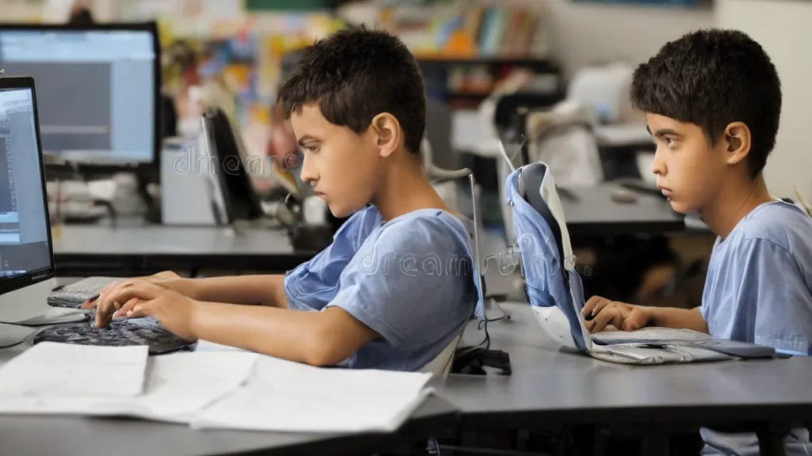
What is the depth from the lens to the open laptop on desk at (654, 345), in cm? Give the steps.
Edges: (501, 143), (766, 356)
True span across the line of sight ≈ 39.3 cm
Span in the image = √((766 - 501)² + (356 - 143)²) = 340 px
Focal length ≈ 1870 px
Depth = focal length · true span / span in the image = 1870 · 39.3 / 340 = 216.2 cm
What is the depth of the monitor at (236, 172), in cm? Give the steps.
Edges: (210, 108), (245, 220)
True span across the line of sight ≈ 19.4 cm
Span in the image = √((245 - 210)² + (220 - 108)²) = 117 px
Depth = focal length · true span / span in the image = 1870 · 19.4 / 117 = 310.1 cm
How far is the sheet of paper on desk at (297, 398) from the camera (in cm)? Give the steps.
Edges: (192, 425), (430, 374)
True span across the line of sight ≈ 25.3 cm
Span in the image = √((430 - 192)² + (425 - 374)²) = 243 px
Depth = focal length · true span / span in the image = 1870 · 25.3 / 243 = 194.7 cm
